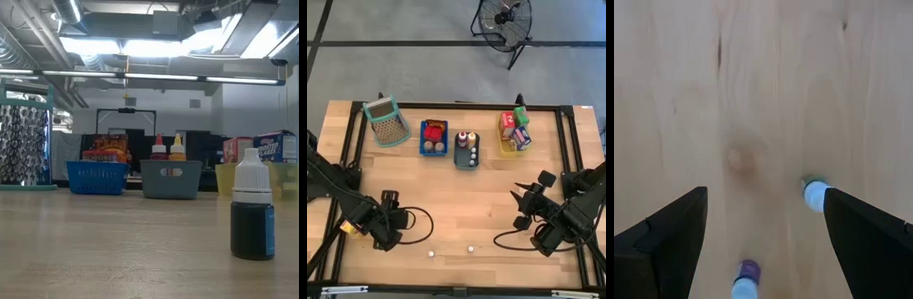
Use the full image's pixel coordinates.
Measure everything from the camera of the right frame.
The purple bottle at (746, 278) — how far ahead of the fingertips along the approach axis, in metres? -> Around 0.048 m forward.
